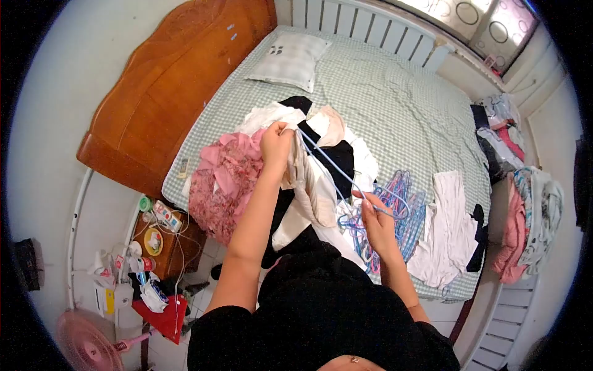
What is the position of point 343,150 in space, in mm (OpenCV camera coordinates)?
(228, -162, 913)

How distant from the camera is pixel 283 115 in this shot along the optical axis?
881mm

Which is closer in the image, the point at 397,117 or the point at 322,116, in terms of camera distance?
the point at 322,116

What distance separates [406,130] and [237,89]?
3.616 ft

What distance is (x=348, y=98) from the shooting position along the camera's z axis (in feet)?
3.559

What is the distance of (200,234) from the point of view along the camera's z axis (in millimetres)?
1174

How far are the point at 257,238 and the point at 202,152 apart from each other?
0.787 meters

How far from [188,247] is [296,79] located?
4.053ft

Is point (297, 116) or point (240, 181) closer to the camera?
point (240, 181)

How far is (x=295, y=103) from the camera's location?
42.17 inches

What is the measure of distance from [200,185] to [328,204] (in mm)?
652

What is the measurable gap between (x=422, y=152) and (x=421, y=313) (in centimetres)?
97.3

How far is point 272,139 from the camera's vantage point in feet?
1.245

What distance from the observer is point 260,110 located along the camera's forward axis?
101.9 cm

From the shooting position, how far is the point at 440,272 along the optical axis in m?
0.751

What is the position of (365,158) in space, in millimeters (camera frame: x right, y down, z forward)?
(344, -124, 924)

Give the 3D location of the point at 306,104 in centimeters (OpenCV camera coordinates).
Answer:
(5.3, -47.0, 106.6)

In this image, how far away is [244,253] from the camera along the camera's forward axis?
354 mm

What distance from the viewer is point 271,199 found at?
38.7 cm

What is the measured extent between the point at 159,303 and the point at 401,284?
1.198 m

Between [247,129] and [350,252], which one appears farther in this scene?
[247,129]
